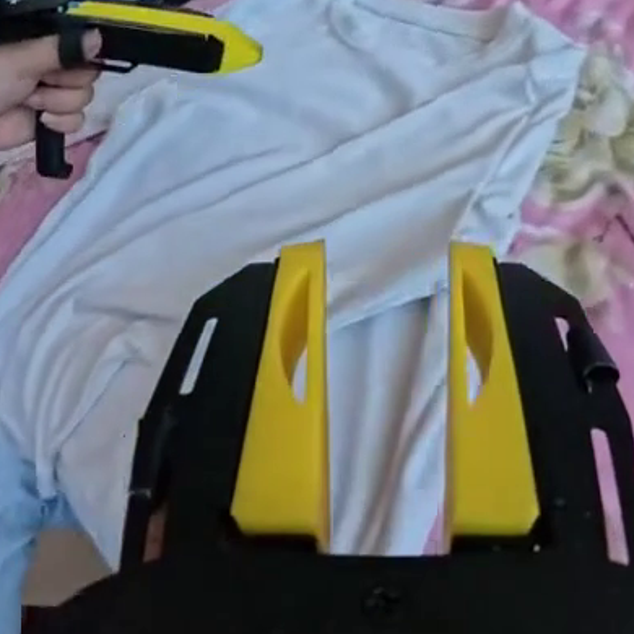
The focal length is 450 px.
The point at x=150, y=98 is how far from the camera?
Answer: 42.0 cm.
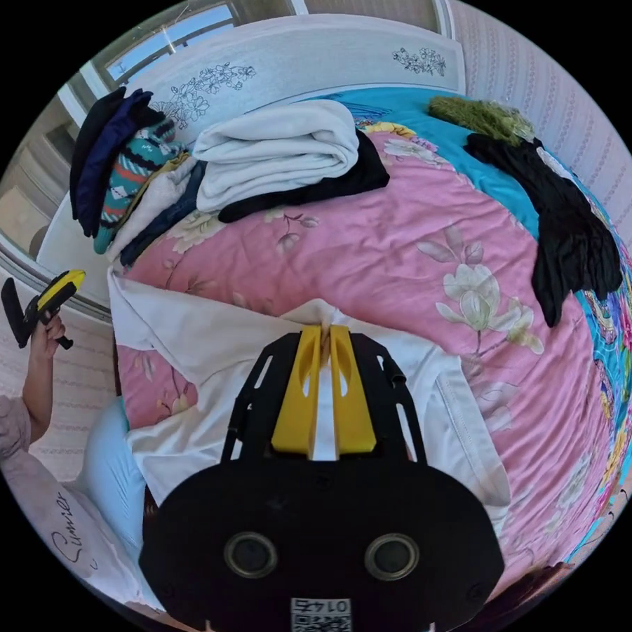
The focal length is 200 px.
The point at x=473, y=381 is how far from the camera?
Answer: 16.9 cm.
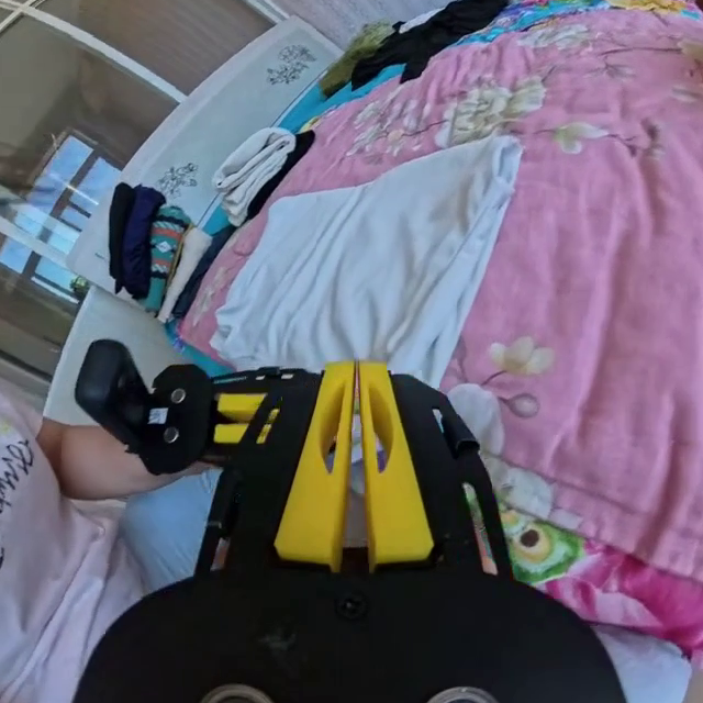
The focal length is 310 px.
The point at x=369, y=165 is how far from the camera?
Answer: 47.7 cm.
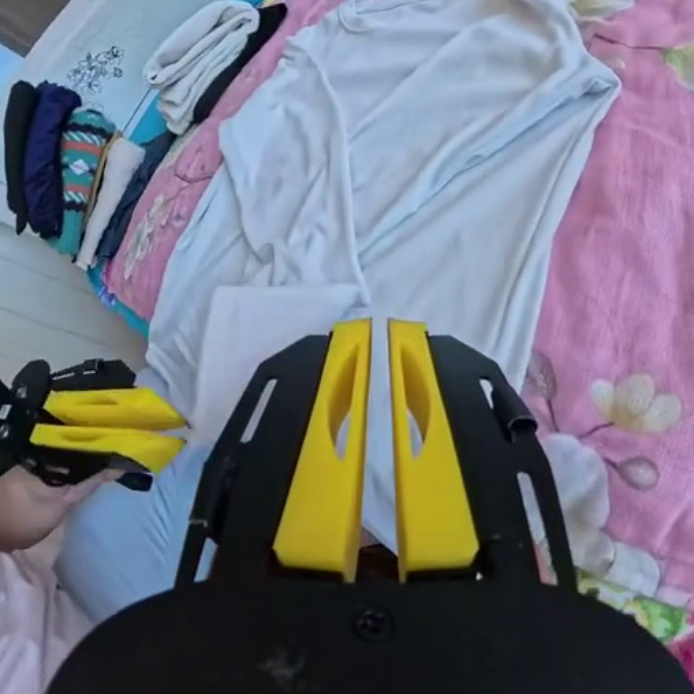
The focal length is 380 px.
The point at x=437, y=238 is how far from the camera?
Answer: 23.7 cm.
